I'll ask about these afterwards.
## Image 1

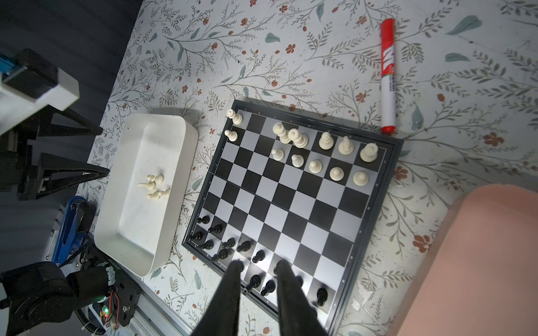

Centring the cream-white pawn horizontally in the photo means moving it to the left.
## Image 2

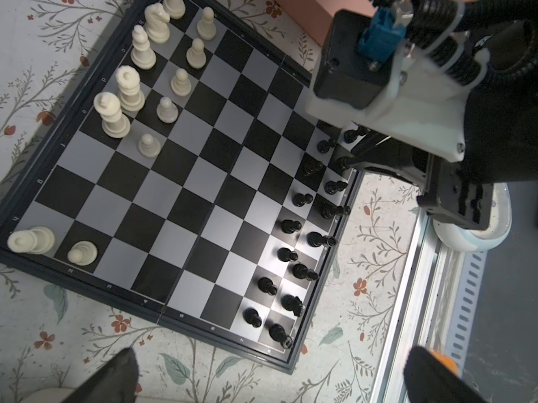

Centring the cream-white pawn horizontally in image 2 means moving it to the right.
